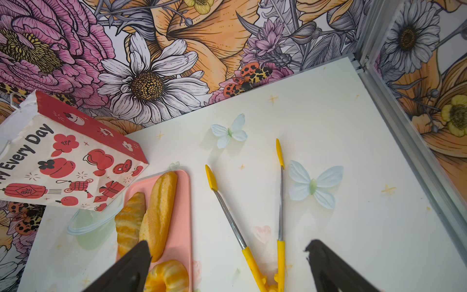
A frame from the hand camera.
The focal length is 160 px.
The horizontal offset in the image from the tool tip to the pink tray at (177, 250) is 12 centimeters to the left.
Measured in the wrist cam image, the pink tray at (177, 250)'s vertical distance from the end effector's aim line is 28 centimeters down.
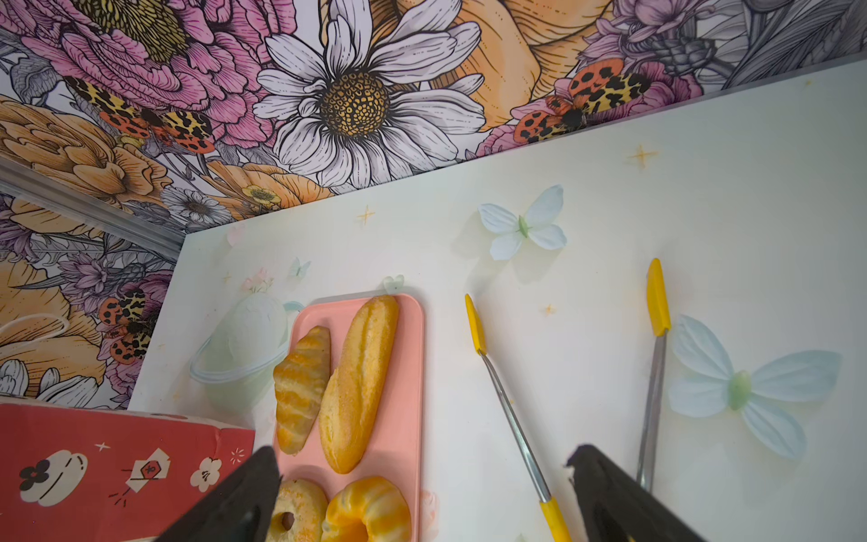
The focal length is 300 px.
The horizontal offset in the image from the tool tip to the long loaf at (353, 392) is 8 centimeters to the left.
